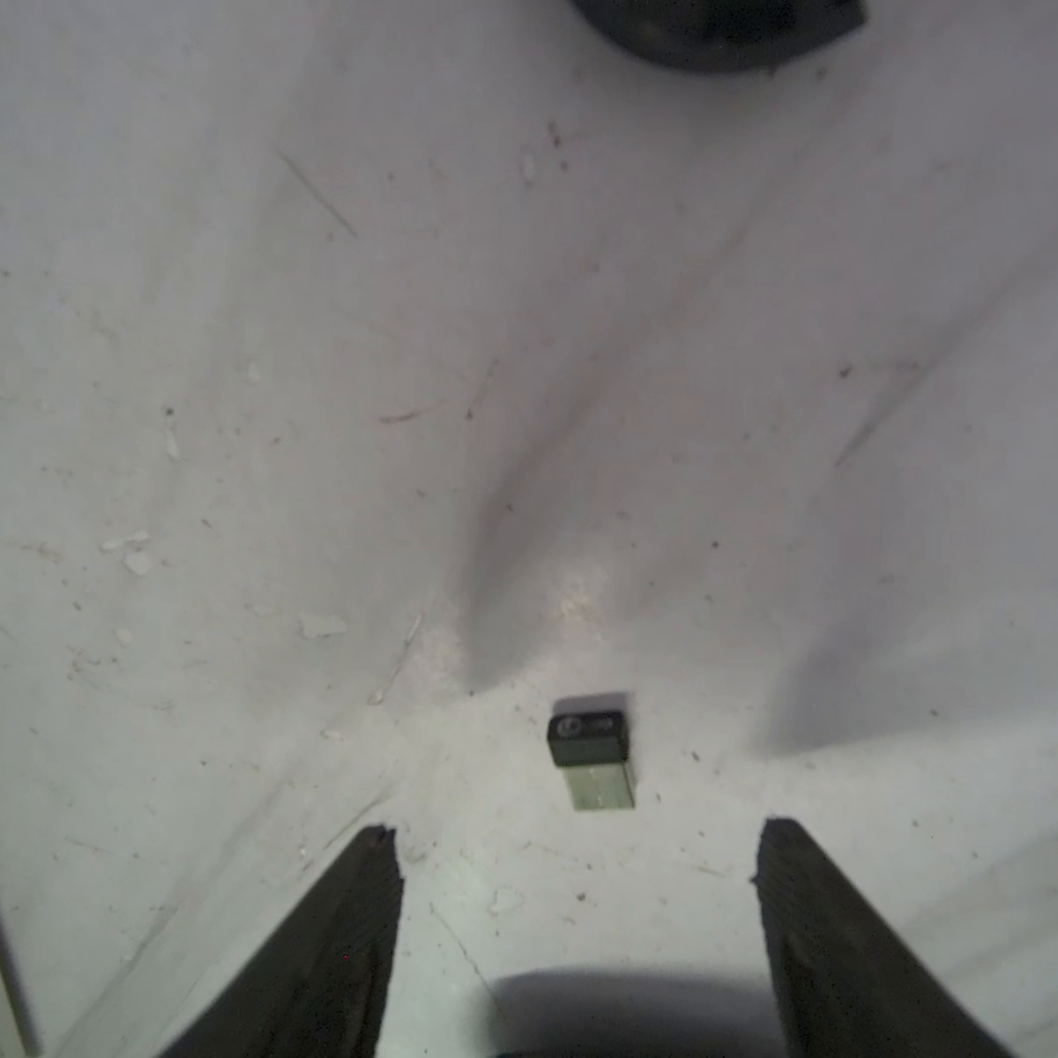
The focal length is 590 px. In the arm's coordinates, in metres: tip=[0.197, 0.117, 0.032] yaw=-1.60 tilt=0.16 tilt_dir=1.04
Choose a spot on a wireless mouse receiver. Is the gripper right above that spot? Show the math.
Wireless mouse receiver: at (588, 761)
Spot straight below the gripper: (589, 774)
Gap right in the image ≈ 0.000 m
Gap up in the image ≈ 0.003 m
Image right, in the arm's axes = (cos(yaw), sin(yaw)) = (cos(-1.60), sin(-1.60)) = (-0.029, -1.000)
Image up, in the arm's axes = (-sin(yaw), cos(yaw)) = (1.000, -0.029)
Move = gap right × image right + gap up × image up = 0.000 × (-0.029, -1.000) + 0.003 × (1.000, -0.029) = (0.003, 0.000) m
Goal = tip + move = (0.197, 0.117) + (0.003, 0.000) = (0.200, 0.117) m
Length of the move = √(0.003² + 0.000²) = 0.003 m
Lined up (within 0.02 m)? 0.003 < 0.02, so yes
